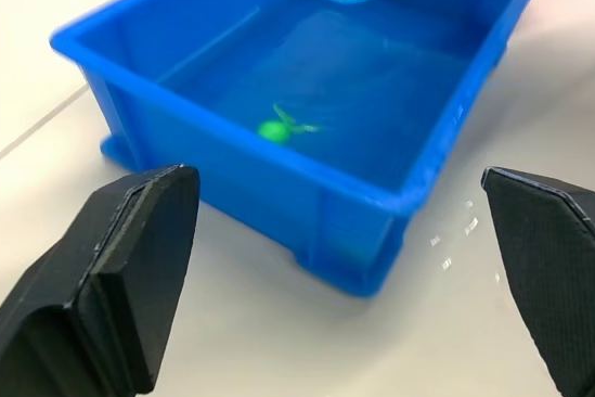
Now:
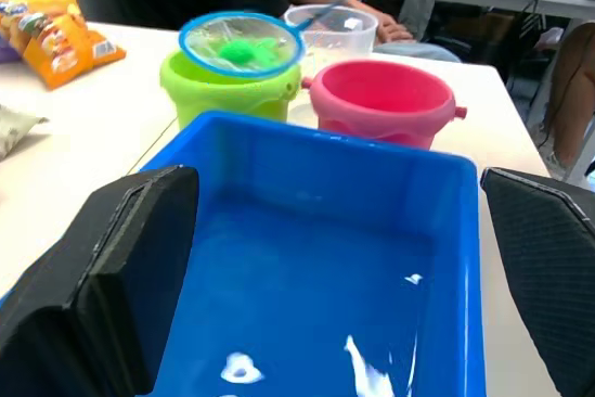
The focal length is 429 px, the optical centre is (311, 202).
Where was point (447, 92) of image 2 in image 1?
out of view
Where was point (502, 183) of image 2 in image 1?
on the gripper
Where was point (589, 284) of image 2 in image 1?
on the gripper
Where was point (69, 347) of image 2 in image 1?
on the gripper
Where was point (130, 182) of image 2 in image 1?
on the gripper
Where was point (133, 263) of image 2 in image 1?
on the gripper
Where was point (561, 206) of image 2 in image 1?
on the gripper
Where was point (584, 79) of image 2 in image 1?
out of view
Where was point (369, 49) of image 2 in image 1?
out of view
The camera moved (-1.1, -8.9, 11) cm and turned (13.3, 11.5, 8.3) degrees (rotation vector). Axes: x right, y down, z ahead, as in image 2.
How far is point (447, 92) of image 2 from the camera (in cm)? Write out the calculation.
Same point in image 1: out of view, so can't triangulate
Depth: about 32.8 cm
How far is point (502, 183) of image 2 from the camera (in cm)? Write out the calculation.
Same point in image 1: it moves with the camera, so can't triangulate
Depth: about 9.0 cm
